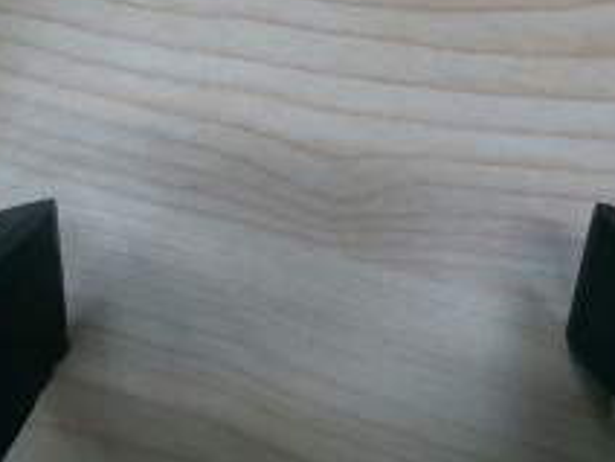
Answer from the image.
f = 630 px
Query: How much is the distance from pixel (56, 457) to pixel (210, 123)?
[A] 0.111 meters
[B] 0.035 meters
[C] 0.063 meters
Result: C
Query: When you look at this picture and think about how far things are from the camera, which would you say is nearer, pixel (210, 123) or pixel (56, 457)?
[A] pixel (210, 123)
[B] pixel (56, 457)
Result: B
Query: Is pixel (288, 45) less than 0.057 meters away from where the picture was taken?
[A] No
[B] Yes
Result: A
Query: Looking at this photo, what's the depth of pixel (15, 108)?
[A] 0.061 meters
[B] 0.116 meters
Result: B
